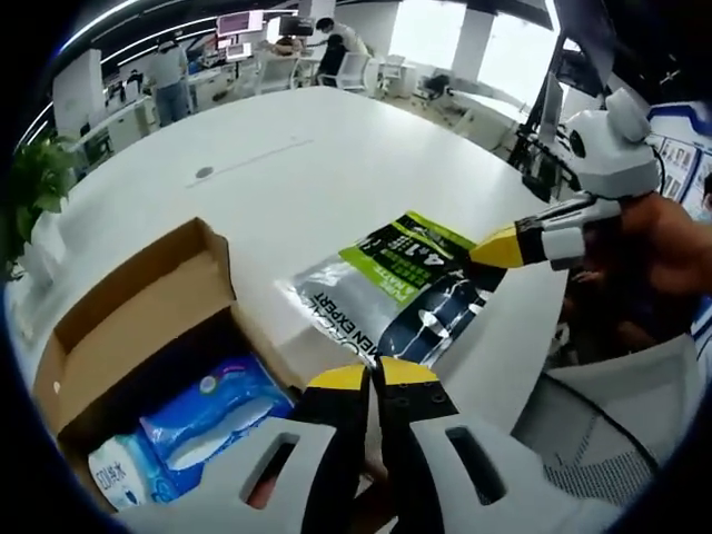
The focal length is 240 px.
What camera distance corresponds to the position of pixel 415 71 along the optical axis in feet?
11.80

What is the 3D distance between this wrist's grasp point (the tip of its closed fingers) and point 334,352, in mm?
88

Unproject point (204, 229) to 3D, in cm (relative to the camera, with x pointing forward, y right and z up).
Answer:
(20.8, -17.3, 3.0)

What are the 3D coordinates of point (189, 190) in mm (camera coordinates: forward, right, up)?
(316, -308, 118)

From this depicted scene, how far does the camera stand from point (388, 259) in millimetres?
193

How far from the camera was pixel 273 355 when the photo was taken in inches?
4.47

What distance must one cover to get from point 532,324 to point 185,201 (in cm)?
54.6

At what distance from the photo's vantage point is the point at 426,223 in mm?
227

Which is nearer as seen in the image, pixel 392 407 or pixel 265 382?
pixel 392 407

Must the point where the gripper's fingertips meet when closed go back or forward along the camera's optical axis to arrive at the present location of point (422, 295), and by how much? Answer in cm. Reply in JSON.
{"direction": "forward", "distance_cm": 4.0}

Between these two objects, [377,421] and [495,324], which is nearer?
[377,421]

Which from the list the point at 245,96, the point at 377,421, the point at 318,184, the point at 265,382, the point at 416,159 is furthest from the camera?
the point at 245,96

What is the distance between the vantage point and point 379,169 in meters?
0.41

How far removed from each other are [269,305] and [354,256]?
4.05 inches

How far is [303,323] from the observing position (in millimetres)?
215

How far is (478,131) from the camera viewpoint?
2149 millimetres

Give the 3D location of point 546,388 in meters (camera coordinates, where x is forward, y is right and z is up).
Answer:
(0.180, 0.208, -0.150)

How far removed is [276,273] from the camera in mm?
245

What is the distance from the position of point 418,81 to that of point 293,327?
204.47 inches

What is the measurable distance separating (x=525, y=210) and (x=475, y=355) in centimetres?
36.2

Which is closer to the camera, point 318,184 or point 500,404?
point 500,404

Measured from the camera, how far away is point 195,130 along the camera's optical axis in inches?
19.39

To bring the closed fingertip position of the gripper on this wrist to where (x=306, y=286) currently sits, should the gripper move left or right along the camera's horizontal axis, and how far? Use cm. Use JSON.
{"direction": "left", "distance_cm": 4.2}

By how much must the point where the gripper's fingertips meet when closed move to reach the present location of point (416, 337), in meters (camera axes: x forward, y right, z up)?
(0.017, 0.034, 0.000)

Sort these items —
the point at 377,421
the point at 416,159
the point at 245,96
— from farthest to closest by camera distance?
1. the point at 245,96
2. the point at 416,159
3. the point at 377,421

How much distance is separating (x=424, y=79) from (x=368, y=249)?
5.07m

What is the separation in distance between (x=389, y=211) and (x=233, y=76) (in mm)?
3088
